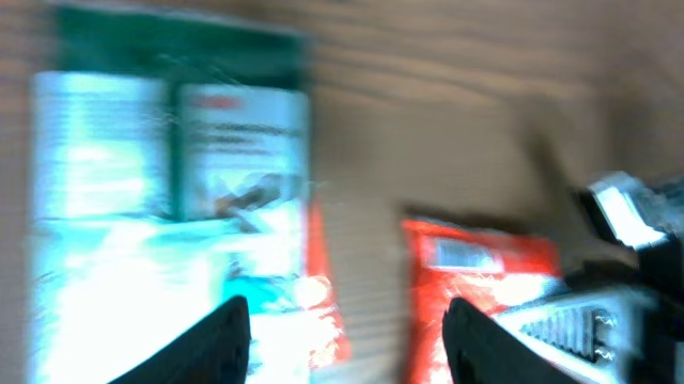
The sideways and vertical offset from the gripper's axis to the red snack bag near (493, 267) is 10.4 cm to the right and 8.2 cm down.
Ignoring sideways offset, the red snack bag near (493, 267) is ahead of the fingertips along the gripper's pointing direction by 12.4 cm.
